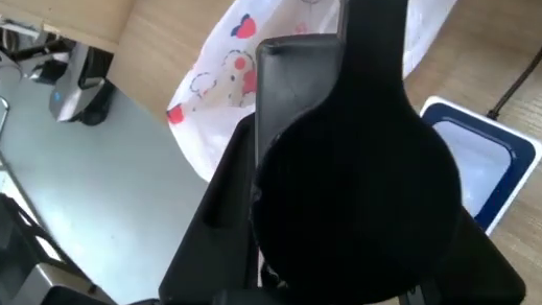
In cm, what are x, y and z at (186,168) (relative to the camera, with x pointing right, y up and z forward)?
(-37.2, -7.0, 153.5)

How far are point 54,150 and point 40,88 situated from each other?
497 mm

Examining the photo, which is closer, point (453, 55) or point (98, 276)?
point (453, 55)

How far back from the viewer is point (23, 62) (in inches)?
66.24

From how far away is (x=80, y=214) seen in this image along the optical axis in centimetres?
193.1

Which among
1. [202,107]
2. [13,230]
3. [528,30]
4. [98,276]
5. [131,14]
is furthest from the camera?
[98,276]

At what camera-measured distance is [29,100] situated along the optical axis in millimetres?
2383

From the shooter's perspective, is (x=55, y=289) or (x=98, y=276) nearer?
(x=55, y=289)

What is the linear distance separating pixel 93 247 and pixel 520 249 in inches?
77.77

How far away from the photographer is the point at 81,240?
1.904 metres

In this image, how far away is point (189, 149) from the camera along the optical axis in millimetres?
392

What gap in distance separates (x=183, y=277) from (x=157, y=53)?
57.8cm

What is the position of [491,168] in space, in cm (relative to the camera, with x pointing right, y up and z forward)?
(17.1, -1.2, 25.6)

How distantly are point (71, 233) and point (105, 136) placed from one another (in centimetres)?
59.6

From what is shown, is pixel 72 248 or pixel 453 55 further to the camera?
pixel 72 248

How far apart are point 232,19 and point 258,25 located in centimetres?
3.0

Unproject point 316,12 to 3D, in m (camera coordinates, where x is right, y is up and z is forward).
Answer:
(0.057, 0.174, 0.414)

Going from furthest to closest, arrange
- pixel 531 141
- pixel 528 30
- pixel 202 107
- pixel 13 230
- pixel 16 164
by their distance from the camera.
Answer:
pixel 16 164, pixel 13 230, pixel 202 107, pixel 528 30, pixel 531 141

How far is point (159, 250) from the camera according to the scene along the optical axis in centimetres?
157.3

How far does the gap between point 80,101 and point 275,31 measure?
5.272ft

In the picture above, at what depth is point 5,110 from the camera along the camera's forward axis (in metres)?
2.552

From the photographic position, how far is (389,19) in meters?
0.057

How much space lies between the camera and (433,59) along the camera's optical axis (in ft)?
1.129
